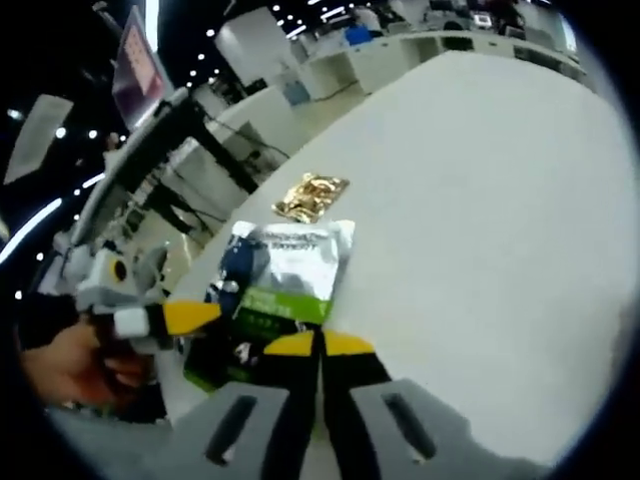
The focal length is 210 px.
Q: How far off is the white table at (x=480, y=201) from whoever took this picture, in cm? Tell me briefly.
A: The white table at (x=480, y=201) appears at a camera distance of 12.0 cm.
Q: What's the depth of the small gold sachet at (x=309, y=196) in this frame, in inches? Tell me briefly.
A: The distance between the lens and the small gold sachet at (x=309, y=196) is 8.3 in.
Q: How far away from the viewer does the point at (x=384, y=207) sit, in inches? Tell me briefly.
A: The distance from the camera to the point at (x=384, y=207) is 6.3 in.
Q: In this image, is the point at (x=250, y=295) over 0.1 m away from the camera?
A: Yes.
